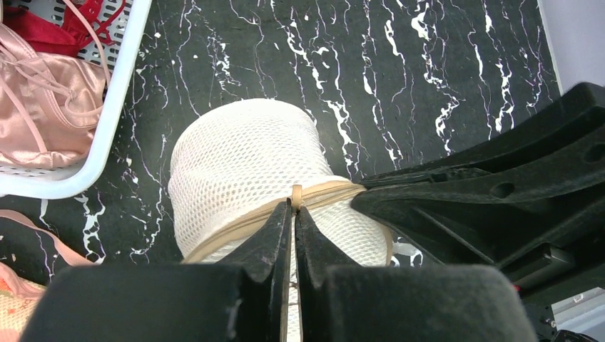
- How far is the spot at pixel [571, 177] from me, looking through this camera (millimeters)? No need to be exact.
- roughly 112 millimeters
- What is the distance between the camera and the spot at pixel [481, 211] (millimeters)? No need to be exact.
- roughly 152 millimeters
- Find the distance between the spot at pixel [148, 226] and the camera. Answer in millimeters. No need to be exact.
- roughly 347 millimeters
- Depth of the spot at pixel [531, 91] from the viewer (millimeters)? No need to be exact.
- roughly 492 millimeters
